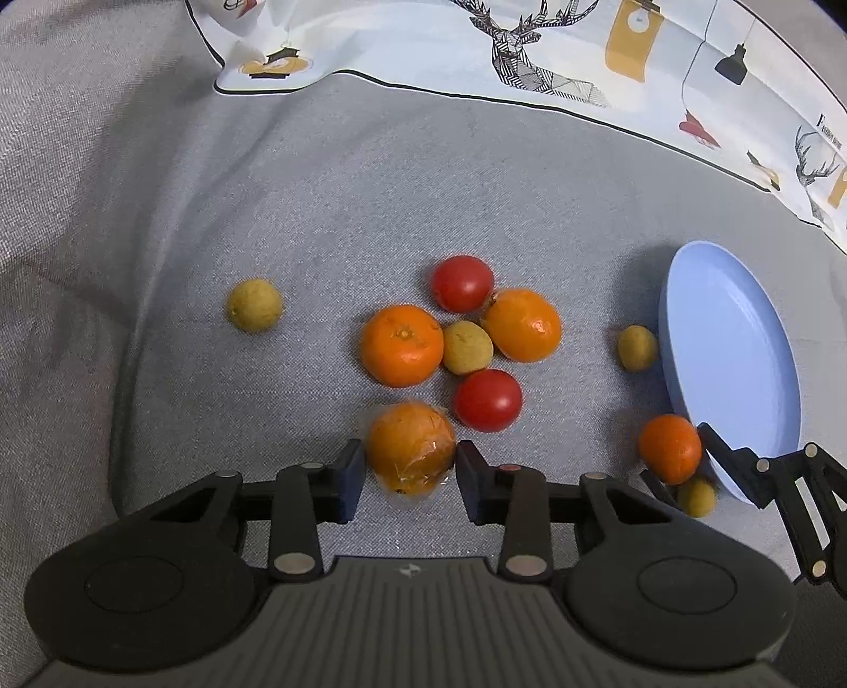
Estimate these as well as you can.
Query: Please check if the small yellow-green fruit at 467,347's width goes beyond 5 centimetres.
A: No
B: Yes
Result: A
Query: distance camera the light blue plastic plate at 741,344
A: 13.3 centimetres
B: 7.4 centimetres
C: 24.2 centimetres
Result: C
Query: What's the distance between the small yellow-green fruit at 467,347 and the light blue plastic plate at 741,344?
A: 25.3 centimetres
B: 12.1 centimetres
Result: A
